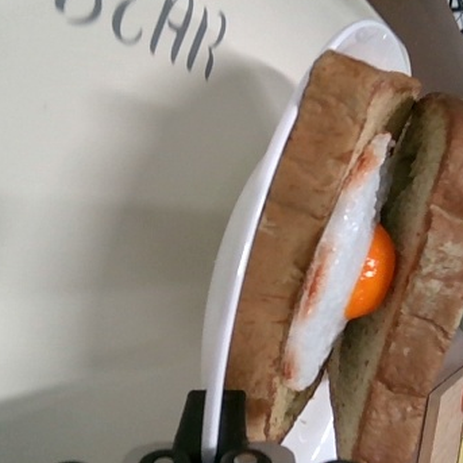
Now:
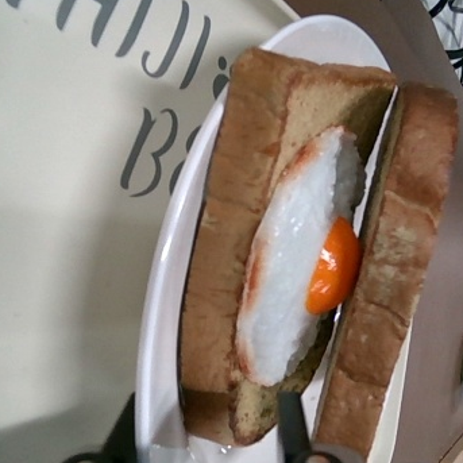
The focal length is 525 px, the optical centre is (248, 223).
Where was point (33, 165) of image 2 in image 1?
out of view
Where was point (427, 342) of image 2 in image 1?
hidden
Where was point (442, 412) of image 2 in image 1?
hidden
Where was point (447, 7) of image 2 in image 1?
out of view
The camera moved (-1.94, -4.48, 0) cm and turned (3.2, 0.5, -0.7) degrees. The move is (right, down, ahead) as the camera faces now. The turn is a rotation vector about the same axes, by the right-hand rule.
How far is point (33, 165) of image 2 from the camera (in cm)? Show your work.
In image 1: out of view, so can't triangulate
Depth by eye ≈ 13.0 cm
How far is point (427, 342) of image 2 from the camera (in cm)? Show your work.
In image 1: hidden, so can't triangulate
Depth by eye ≈ 53.6 cm
